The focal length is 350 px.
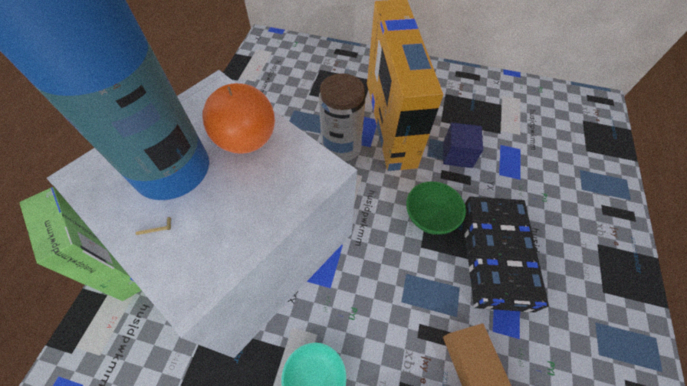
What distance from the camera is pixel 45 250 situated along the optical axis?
0.370 metres

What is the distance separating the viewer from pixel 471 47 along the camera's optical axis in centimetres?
75.4

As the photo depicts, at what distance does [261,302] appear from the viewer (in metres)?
0.427

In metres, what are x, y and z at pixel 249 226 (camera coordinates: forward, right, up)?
(0.370, -0.100, -0.036)

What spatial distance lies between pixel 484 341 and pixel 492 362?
0.026 m

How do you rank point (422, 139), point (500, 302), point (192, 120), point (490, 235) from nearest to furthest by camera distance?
point (192, 120)
point (500, 302)
point (490, 235)
point (422, 139)

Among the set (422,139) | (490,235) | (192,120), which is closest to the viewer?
(192,120)

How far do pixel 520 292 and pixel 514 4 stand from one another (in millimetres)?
536

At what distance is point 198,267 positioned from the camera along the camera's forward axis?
346 mm

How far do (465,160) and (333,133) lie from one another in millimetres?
244

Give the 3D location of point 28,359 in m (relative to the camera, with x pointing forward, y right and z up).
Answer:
(1.250, -1.136, -0.602)

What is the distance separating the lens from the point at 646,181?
1.680 meters

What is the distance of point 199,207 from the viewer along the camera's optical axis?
38.1cm

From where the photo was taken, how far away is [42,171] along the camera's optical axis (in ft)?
5.444

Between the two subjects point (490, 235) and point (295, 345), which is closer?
point (295, 345)

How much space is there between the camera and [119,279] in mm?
466

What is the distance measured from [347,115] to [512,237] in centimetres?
31.2

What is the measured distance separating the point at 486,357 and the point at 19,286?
1.755 metres

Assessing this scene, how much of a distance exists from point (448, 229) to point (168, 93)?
43.4cm

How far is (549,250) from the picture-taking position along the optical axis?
1.833ft

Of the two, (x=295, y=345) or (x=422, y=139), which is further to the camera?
(x=422, y=139)

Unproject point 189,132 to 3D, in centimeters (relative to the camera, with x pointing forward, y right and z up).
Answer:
(35.5, -15.8, 6.2)

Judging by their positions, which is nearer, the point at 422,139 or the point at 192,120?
the point at 192,120
